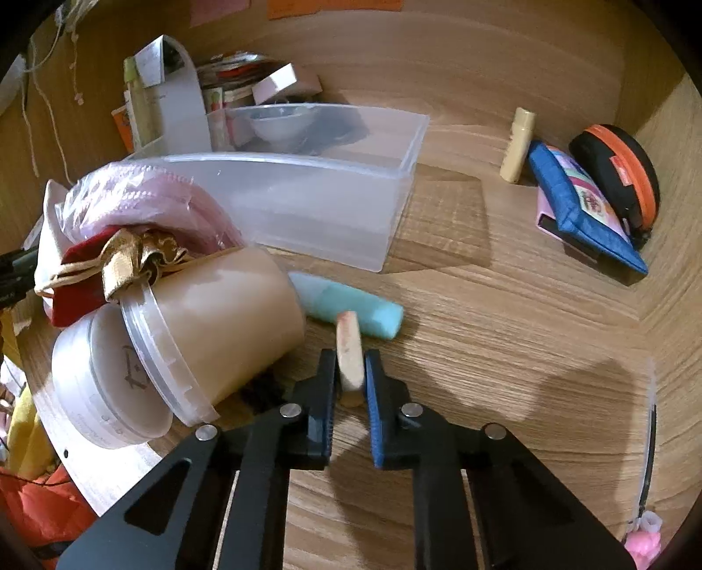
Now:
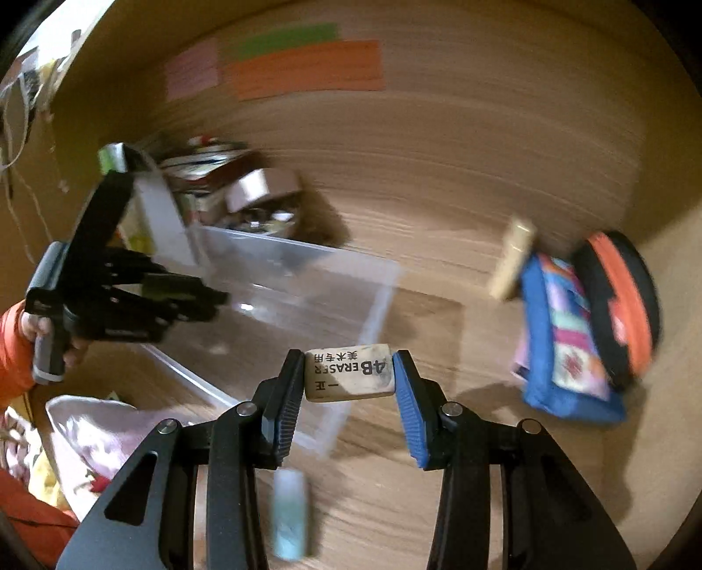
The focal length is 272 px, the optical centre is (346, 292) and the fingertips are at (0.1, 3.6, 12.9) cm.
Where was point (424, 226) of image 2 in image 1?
[439, 120]
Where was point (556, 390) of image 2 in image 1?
[585, 216]
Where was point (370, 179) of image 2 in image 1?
[390, 80]
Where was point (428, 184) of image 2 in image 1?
[442, 84]
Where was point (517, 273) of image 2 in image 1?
[526, 152]
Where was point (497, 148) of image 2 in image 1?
[500, 58]
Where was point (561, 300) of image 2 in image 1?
[569, 165]
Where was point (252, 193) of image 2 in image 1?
[280, 84]
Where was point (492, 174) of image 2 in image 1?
[496, 77]
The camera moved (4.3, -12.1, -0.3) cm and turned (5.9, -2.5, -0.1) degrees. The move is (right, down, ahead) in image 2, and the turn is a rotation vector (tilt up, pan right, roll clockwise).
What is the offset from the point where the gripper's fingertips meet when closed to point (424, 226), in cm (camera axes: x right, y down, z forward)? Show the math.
Match in image 1: (439, 120)
Lens distortion: too large to triangulate
Estimated depth: about 32.4 cm
Right of the camera: about 9.8 cm
Down from the camera: about -8.2 cm
Offset = (right, down, depth) - fingertips = (9.8, -8.2, 32.4) - (0.1, 3.6, 12.9) = (9.7, -11.8, 19.5) cm
Is that point where the fingertips would close? no
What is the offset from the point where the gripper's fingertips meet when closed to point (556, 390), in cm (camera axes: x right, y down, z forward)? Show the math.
Match in image 1: (585, 216)
Lens distortion: too large to triangulate
Estimated depth: about 14.9 cm
Right of the camera: about 15.9 cm
Down from the camera: about 7.5 cm
Offset = (right, down, depth) - fingertips = (15.9, 7.5, 14.9) - (0.1, 3.6, 12.9) = (15.8, 3.9, 2.0) cm
Is that point where the fingertips would close? no
